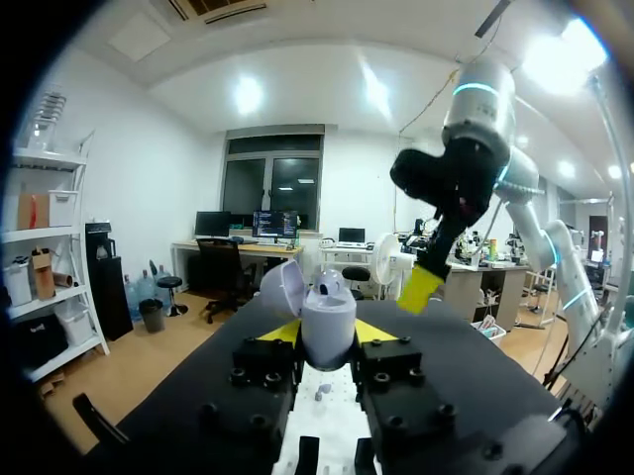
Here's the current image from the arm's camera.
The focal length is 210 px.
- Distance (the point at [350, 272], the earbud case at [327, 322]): 2.0 meters
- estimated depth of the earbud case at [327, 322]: 0.1 meters
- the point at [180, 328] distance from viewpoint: 1.5 meters
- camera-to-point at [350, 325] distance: 0.1 meters
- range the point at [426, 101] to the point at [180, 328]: 3.5 meters
